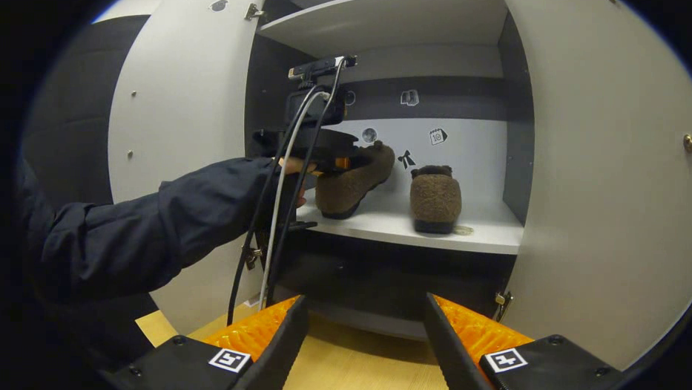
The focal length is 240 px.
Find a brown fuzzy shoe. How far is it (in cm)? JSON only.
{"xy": [434, 190], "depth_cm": 30.5}
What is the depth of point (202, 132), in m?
0.303
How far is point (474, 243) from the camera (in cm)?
28.5
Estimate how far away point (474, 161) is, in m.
0.507
